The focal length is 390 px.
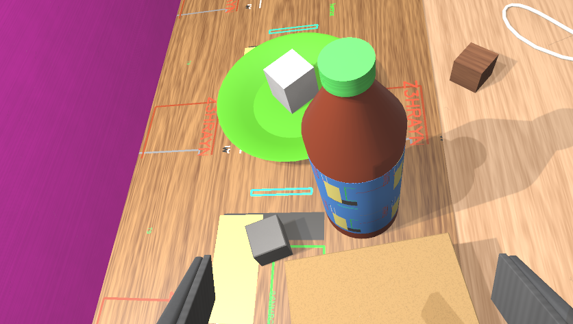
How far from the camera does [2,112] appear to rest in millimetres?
650

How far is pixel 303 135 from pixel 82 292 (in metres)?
0.755

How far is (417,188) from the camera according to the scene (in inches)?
14.60

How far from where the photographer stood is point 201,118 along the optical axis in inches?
18.37

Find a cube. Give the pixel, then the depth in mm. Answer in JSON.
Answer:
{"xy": [473, 67], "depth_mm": 390}

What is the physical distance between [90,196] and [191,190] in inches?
20.92

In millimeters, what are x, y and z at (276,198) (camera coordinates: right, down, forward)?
(-10, 37, 396)

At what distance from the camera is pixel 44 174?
729 mm

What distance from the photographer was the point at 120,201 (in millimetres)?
945

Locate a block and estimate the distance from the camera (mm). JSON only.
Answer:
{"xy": [292, 81], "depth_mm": 402}

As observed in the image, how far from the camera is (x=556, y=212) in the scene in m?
0.339

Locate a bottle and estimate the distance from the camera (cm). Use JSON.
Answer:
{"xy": [355, 140], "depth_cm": 23.0}

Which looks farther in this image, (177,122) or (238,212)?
(177,122)

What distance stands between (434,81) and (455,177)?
0.382ft

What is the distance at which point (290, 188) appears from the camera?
15.67 inches

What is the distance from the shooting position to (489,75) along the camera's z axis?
1.352 feet

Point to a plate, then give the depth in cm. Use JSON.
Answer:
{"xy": [257, 103], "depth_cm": 45.5}

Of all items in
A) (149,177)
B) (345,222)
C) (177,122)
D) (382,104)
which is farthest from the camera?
(177,122)

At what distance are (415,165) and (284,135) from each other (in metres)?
0.138

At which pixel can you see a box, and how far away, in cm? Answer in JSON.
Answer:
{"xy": [382, 286], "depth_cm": 28.6}

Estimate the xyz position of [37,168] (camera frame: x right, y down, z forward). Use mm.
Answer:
(-451, 12, 713)

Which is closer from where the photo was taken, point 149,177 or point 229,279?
point 229,279
